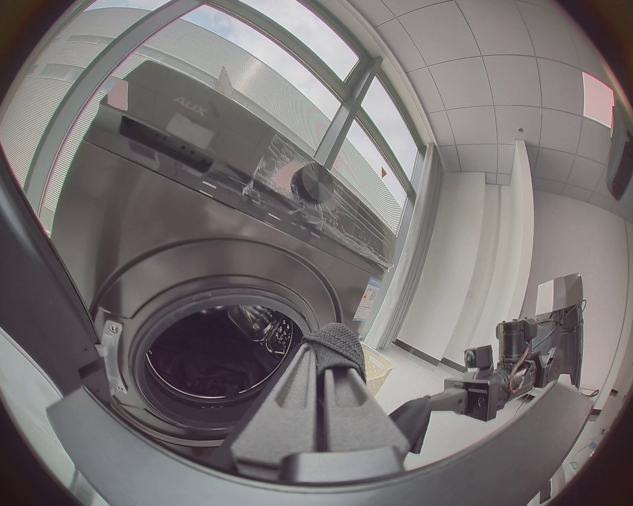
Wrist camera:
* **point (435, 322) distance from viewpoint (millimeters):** 1872
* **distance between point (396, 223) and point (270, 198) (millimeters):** 2091
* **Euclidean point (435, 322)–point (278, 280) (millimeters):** 2466
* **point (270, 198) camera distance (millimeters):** 201
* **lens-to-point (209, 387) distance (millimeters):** 287
